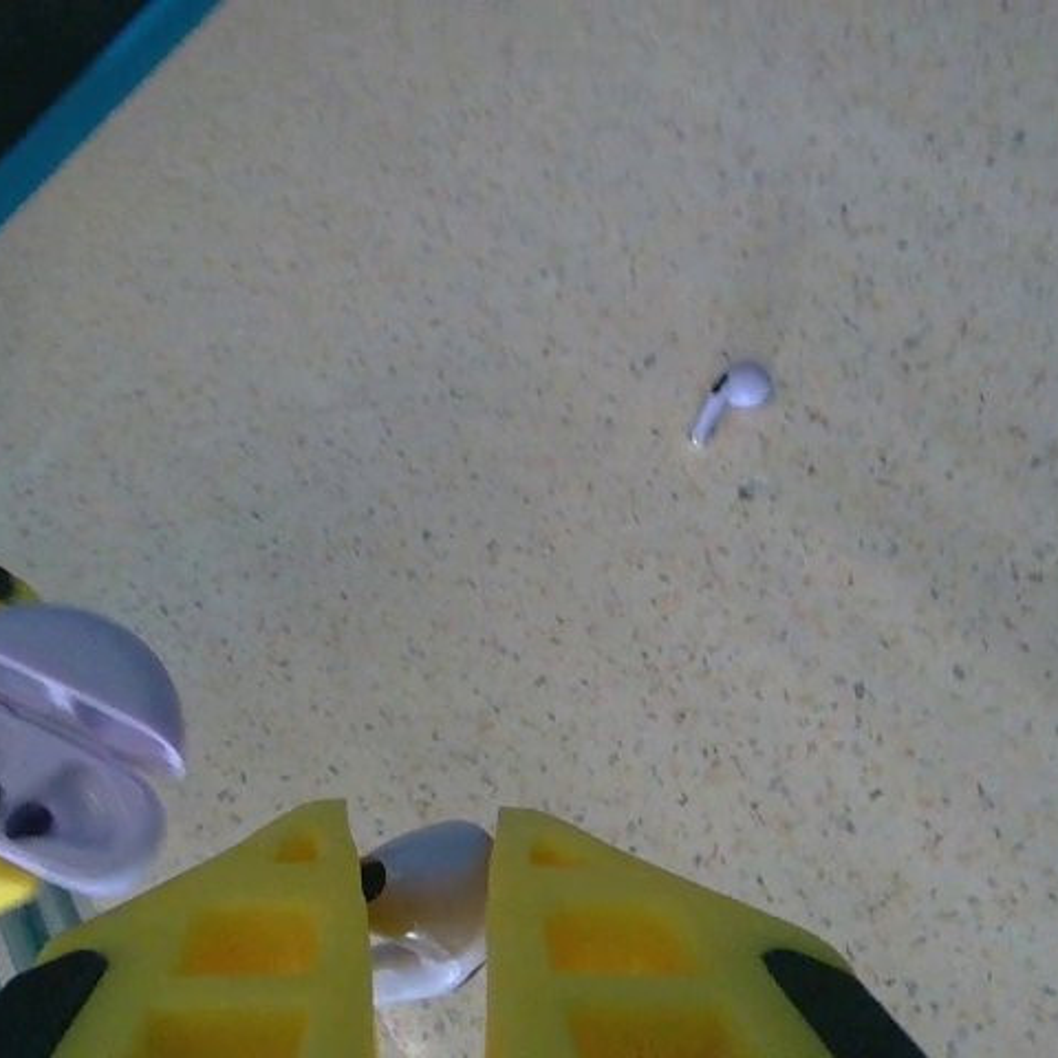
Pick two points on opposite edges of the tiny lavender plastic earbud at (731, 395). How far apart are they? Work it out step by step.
Real size ≈ 2.8 cm
Edge pixels: (694, 420), (765, 373)
Size in the image = sqrt((765 - 694)^2 + (420 - 373)^2) = 85 px
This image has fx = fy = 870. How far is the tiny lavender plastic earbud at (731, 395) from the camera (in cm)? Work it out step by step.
Distance from the camera = focal length * real size / size in the image = 870 * 2.8 / 85 = 28.7 cm
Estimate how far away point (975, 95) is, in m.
0.305
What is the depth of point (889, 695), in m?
0.249
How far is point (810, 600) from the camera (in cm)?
26.7
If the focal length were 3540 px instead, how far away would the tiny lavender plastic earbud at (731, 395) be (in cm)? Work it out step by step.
Distance from the camera = focal length * real size / size in the image = 3540 * 2.8 / 85 = 116.6 cm
